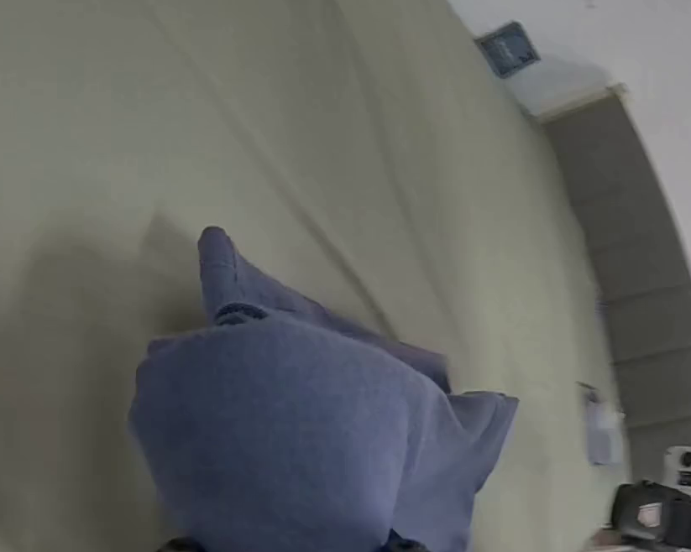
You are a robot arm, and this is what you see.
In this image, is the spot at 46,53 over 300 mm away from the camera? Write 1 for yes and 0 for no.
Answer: 0
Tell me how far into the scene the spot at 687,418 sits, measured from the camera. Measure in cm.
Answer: About 94.1 cm.
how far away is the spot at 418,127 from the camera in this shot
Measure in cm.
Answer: About 42.0 cm.
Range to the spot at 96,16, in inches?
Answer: About 6.5 in.
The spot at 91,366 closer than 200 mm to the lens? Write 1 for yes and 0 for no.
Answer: 1
